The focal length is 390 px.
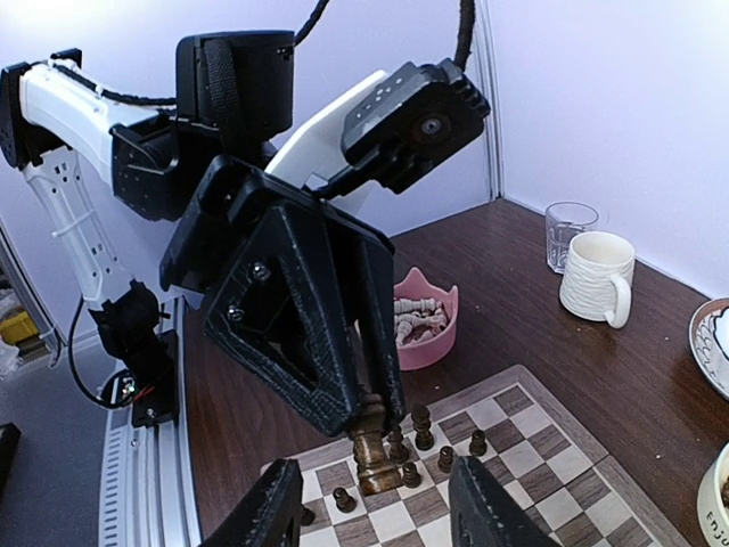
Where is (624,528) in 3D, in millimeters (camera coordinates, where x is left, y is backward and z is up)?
(-197, -207, -199)

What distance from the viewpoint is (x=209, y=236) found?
146 millimetres

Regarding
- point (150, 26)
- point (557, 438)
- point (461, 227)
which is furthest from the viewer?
point (461, 227)

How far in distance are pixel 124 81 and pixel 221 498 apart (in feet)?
1.981

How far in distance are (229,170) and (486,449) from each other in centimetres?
29.8

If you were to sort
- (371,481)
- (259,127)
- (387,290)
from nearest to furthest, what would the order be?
(371,481)
(387,290)
(259,127)

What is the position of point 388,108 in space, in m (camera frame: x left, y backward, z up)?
(-0.007, -0.129, 0.057)

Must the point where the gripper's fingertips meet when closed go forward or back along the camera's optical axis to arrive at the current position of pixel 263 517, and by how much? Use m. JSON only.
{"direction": "back", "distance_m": 0.028}

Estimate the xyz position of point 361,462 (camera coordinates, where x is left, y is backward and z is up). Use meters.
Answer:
(0.003, -0.109, -0.059)

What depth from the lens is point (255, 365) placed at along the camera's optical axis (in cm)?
13.4

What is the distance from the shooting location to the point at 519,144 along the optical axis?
753 millimetres

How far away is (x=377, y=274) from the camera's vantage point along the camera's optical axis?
0.512ft

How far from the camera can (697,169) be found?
404 millimetres

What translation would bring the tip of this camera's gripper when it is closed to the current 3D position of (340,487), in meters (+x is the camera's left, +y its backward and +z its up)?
(0.028, -0.207, -0.134)

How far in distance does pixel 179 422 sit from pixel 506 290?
0.481 meters

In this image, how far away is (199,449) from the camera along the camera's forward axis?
0.378m

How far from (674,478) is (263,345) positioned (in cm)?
37.3

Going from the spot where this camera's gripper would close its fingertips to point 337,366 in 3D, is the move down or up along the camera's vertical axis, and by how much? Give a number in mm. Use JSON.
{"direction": "up", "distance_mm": 26}

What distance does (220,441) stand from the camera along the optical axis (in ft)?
1.269

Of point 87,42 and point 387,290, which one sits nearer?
point 387,290

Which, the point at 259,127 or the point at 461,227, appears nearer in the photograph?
the point at 259,127

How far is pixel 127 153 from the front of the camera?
21.8 cm

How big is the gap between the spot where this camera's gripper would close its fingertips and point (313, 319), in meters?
0.052

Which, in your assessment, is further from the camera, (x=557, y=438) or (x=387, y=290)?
(x=557, y=438)

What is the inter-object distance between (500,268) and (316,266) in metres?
0.515

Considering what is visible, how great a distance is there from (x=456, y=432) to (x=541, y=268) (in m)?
0.344

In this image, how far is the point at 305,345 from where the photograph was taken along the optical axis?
0.167 meters
